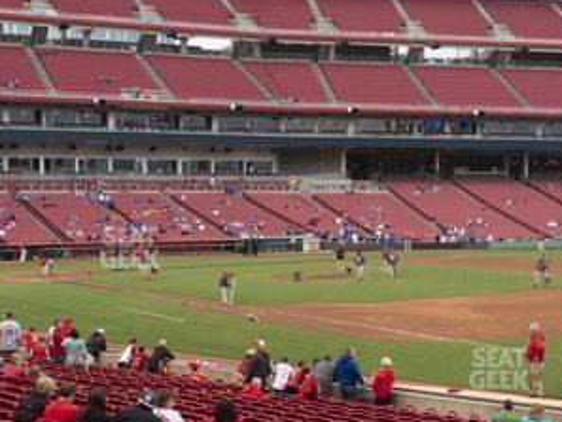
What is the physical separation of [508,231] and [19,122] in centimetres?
3720

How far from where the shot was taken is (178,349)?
31.9 meters

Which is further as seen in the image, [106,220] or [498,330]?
[106,220]

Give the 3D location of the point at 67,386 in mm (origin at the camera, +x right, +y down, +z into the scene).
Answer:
(-2827, 2332, 13737)

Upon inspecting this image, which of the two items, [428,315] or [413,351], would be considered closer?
[413,351]

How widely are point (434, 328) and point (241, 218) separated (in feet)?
129

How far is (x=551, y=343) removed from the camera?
1269 inches

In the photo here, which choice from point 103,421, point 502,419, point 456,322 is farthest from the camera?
point 456,322

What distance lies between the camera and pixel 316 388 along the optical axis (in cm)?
2277

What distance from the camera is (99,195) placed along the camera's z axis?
74764mm

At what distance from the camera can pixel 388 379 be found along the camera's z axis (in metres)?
22.5

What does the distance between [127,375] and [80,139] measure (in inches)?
2275

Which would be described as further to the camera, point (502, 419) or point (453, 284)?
point (453, 284)

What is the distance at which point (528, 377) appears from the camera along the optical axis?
2587cm

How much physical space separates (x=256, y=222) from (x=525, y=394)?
4921cm

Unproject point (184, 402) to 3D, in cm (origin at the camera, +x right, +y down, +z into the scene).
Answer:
(-169, 335, 1807)

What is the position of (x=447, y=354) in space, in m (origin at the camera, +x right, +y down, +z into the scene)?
(4.95, 4.27, 30.54)

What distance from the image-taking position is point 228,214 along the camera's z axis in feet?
244

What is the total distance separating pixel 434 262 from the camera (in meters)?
62.0

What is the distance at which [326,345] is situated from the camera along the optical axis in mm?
32192

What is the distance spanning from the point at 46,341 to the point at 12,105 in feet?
166

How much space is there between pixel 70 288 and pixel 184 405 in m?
30.8

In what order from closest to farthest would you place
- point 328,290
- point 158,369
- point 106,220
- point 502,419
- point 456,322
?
point 502,419 < point 158,369 < point 456,322 < point 328,290 < point 106,220
